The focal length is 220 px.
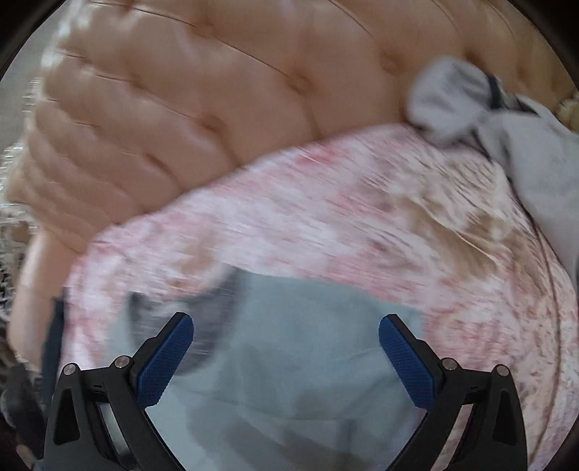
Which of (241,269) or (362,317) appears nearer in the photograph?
(362,317)

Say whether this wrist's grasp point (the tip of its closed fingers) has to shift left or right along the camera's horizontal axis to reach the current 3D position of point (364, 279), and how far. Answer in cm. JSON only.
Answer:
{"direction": "right", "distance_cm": 4.4}

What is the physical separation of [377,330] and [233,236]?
0.141 metres

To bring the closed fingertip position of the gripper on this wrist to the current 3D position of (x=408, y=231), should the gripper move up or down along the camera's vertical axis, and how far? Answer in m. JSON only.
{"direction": "up", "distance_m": 0.048}

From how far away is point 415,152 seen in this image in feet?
0.581

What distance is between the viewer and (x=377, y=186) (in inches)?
6.57

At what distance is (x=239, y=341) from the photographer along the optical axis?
128 millimetres

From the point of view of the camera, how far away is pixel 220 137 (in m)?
0.290

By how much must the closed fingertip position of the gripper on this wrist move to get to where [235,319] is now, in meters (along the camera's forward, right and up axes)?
(0.010, -0.035, -0.010)

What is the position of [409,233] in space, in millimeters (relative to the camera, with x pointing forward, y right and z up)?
(132, 80, 9)

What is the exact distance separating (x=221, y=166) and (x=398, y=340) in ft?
1.108

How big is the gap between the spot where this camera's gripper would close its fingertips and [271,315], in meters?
0.012

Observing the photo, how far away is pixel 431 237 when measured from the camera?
4.88 inches

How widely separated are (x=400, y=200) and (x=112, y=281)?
39.3 centimetres

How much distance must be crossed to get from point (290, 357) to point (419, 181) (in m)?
0.160

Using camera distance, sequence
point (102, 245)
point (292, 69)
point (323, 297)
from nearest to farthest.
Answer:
point (323, 297), point (292, 69), point (102, 245)

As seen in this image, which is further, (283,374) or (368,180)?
(368,180)

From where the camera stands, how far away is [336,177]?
193 millimetres

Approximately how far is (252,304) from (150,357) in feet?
0.266

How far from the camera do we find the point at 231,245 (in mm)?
189

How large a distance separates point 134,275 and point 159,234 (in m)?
0.069

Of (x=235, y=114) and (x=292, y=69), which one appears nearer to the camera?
(x=292, y=69)

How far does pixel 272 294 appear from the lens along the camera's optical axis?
14.1 centimetres

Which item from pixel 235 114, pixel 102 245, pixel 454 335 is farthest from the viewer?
pixel 102 245

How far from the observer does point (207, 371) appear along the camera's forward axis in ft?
0.395

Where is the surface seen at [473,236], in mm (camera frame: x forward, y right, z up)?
(110, 122, 8)

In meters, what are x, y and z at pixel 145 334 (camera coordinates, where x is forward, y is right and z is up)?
(0.163, -0.130, -0.078)
